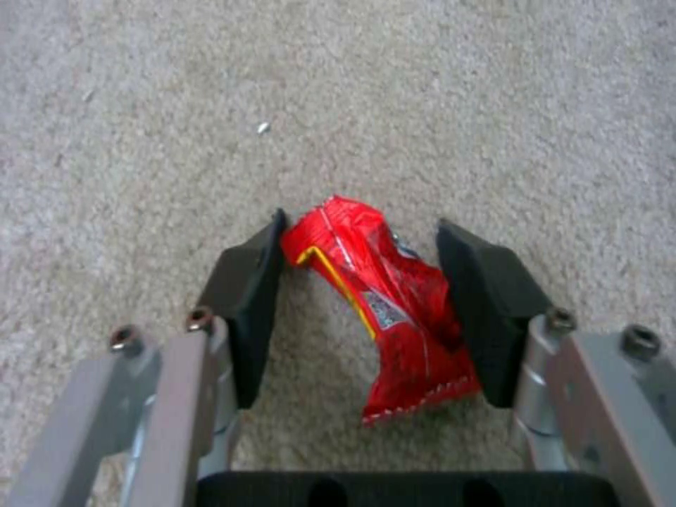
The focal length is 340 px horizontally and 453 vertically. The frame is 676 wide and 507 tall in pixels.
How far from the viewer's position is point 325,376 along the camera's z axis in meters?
0.12

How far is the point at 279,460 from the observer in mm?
112

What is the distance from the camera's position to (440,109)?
14.5 cm

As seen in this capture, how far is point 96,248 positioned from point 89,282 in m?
0.01

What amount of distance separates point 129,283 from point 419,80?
0.432ft

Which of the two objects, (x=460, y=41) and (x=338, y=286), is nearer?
(x=338, y=286)

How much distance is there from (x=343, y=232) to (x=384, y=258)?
15 mm

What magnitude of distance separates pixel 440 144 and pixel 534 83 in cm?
4.9

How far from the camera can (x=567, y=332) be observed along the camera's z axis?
78 mm

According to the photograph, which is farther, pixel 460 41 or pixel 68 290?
pixel 460 41

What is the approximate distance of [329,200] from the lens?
0.12 m

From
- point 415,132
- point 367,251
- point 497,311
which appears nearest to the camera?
point 497,311

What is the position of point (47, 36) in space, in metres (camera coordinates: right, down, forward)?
(-0.132, -0.074, 0.155)

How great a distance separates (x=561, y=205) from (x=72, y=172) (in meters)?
0.20

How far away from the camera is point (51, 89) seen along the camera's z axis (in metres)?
0.15

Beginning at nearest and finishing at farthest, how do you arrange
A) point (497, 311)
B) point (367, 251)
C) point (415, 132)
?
point (497, 311) → point (367, 251) → point (415, 132)

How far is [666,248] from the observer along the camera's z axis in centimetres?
12.9

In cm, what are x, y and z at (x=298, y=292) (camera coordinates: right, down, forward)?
(-1.4, 1.1, 12.6)

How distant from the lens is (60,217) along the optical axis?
0.13m

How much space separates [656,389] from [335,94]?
0.12 meters

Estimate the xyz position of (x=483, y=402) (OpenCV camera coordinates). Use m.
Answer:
(0.050, 0.038, 0.116)

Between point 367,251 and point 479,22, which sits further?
point 479,22

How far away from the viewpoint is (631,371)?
67 millimetres
